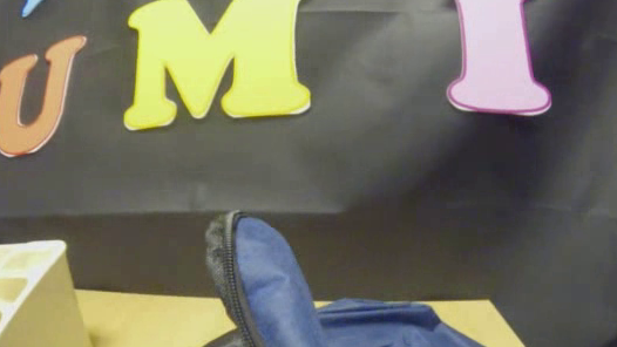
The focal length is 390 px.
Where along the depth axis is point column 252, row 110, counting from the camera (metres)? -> 0.619 m
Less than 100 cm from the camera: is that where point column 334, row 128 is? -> yep
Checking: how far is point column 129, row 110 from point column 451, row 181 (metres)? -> 0.575 m
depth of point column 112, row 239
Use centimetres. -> 68.3 cm
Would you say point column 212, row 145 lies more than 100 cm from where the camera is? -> nope
